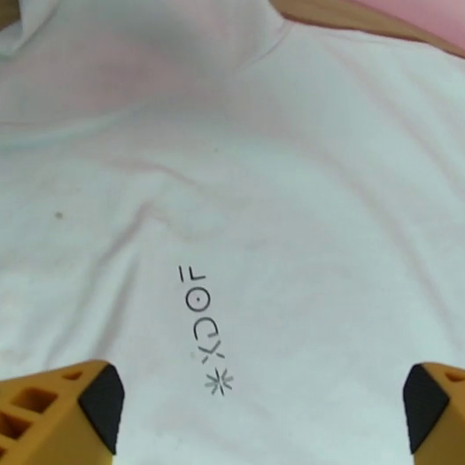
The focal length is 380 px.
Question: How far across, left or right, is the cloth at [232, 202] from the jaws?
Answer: 1.6 cm to the left

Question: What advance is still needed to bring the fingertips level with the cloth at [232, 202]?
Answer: 13.1 cm

